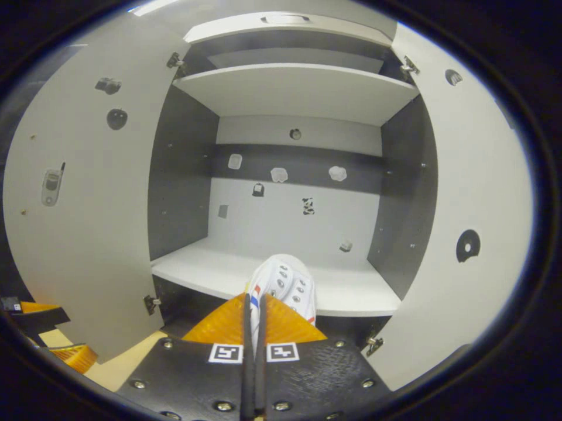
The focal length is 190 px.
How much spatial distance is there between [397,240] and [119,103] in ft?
1.901

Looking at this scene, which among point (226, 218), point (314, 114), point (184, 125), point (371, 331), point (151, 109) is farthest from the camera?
point (226, 218)

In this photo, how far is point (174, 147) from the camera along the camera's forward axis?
1.137 ft

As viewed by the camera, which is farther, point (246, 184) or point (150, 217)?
point (246, 184)

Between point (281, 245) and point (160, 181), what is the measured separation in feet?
1.271

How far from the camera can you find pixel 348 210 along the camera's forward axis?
1.681ft

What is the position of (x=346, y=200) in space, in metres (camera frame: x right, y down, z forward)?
(0.188, -0.033, 0.509)

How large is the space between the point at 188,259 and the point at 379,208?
0.518 metres

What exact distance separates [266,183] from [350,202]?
0.813 feet

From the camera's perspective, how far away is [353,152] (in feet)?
1.596

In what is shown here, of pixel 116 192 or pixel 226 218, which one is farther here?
pixel 226 218

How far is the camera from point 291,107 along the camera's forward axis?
442 mm

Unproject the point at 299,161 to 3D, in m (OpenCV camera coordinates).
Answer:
(0.055, -0.157, 0.511)

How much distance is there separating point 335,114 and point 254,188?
342 mm

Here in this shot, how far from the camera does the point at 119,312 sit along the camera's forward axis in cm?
19.1

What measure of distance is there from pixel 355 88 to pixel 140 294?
653mm

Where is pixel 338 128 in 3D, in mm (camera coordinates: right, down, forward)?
(174, -267, 483)

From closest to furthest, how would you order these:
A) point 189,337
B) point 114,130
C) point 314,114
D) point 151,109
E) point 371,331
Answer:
1. point 189,337
2. point 114,130
3. point 151,109
4. point 371,331
5. point 314,114

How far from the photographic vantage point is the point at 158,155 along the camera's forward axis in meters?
0.301

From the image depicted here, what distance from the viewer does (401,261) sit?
29.4cm

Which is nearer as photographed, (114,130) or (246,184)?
(114,130)

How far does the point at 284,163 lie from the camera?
51.7 centimetres

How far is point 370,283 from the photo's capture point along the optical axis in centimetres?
34.6
